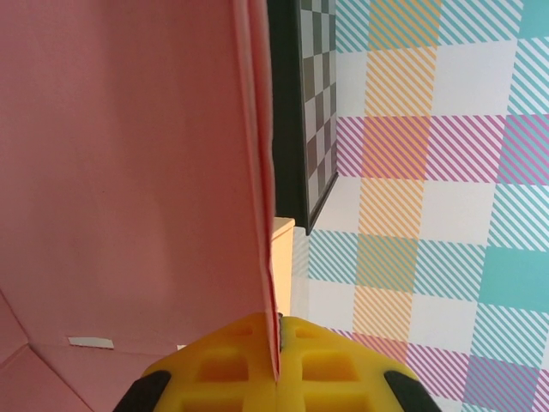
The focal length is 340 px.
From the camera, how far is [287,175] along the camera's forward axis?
0.349 metres

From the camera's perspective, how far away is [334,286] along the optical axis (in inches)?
22.01

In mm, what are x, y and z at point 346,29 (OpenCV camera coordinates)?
(105, -246, 464)

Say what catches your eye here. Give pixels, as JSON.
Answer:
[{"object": "upright pink wall", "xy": [129, 172]}]

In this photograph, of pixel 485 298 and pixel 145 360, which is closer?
pixel 145 360

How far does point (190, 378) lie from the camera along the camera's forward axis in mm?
62

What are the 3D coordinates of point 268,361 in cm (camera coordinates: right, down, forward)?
(0.0, 3.0, 6.6)

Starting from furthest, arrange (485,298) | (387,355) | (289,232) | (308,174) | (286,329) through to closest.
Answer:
(387,355), (485,298), (308,174), (289,232), (286,329)

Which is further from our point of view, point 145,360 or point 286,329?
point 145,360

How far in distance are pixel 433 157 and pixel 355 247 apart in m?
0.175

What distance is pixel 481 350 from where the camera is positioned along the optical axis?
50.1 cm

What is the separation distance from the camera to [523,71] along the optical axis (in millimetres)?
406

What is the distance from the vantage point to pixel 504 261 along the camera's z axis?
46.2cm

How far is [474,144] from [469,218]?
101 mm

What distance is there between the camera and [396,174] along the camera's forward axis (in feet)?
1.591

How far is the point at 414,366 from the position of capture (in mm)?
543

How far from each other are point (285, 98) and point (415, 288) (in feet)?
1.204

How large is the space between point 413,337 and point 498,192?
0.836 ft
